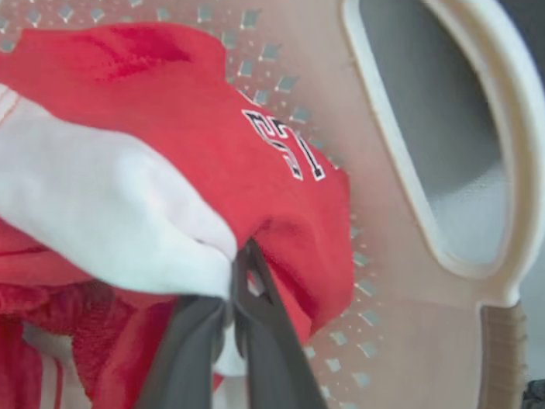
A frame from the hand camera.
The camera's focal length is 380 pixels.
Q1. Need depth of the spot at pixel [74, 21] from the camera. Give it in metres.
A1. 0.158

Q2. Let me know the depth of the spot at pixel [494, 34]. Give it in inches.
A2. 3.4

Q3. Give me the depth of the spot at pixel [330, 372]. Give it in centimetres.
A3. 15.4

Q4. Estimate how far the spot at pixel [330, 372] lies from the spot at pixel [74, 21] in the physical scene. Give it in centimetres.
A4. 18.3

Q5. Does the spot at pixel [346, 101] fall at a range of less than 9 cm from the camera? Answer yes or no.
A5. no

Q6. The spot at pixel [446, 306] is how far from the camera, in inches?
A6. 5.0

